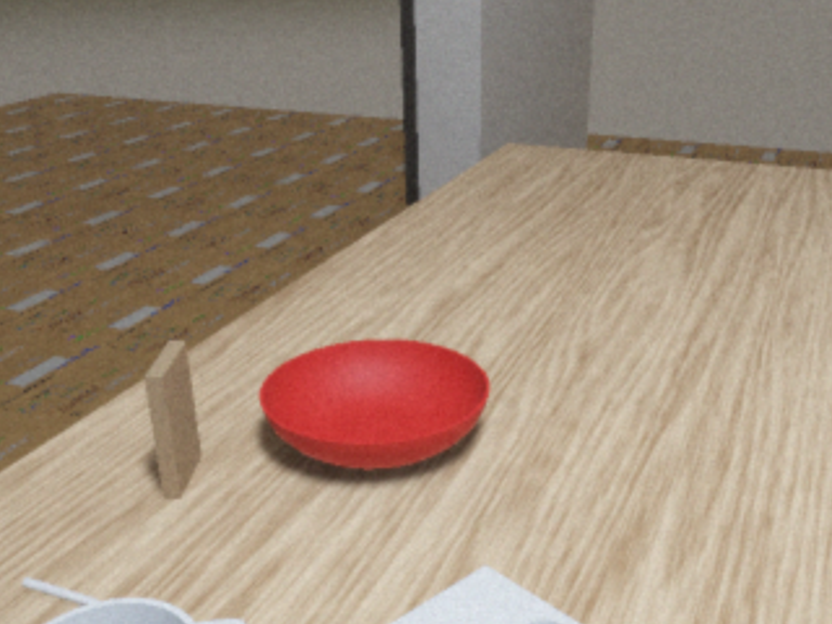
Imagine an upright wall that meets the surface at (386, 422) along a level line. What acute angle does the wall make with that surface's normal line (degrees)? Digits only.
0
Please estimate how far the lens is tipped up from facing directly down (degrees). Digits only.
67
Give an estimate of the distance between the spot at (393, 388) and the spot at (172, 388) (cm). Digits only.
18.9
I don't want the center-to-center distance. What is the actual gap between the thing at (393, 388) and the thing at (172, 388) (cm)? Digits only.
4.4
